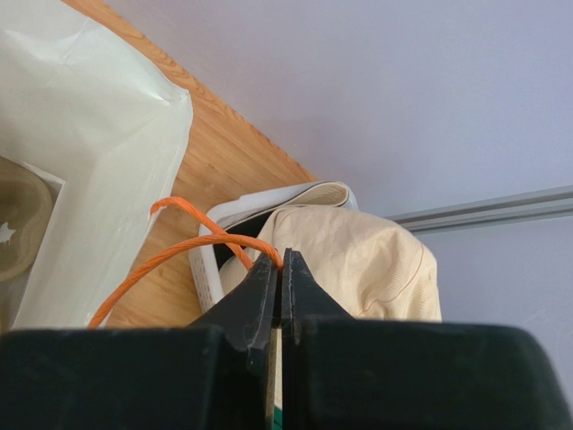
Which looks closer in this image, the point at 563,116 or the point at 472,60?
the point at 472,60

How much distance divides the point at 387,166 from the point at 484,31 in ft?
0.803

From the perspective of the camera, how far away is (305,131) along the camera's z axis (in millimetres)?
566

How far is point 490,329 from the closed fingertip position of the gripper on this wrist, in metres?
0.117

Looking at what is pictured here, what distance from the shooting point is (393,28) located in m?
0.391

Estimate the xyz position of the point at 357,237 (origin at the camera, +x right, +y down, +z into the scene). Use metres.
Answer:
(0.068, 0.022, 0.372)

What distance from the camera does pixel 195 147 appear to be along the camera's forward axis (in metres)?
0.511

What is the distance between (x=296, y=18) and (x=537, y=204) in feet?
1.357

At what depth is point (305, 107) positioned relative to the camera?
1.715 feet

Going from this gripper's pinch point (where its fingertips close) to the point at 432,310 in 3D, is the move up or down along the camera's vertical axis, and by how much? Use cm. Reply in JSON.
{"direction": "down", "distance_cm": 7.8}

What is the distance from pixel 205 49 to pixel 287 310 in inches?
18.28

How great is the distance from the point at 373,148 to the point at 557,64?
0.236 metres

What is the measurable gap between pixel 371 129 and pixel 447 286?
0.280 m

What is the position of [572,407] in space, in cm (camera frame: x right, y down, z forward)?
(31.9, 21.4, 43.3)

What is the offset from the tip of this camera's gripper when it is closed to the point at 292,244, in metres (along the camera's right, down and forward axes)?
(0.009, 0.013, 0.245)

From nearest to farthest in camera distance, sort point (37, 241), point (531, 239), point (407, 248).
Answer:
point (37, 241) → point (407, 248) → point (531, 239)

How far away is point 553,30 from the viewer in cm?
35.3

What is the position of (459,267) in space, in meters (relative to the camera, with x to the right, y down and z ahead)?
(0.272, 0.082, 0.608)

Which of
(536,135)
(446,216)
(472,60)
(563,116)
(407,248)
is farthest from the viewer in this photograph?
(446,216)

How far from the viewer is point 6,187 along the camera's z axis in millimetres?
306

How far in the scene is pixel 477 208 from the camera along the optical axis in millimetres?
601

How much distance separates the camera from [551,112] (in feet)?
1.406

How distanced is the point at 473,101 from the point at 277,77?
235mm

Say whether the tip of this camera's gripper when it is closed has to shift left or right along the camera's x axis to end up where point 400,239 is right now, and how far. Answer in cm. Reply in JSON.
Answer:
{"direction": "right", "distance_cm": 11.2}

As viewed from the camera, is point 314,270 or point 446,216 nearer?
point 314,270

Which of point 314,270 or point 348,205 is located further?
point 348,205

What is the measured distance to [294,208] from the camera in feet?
1.397
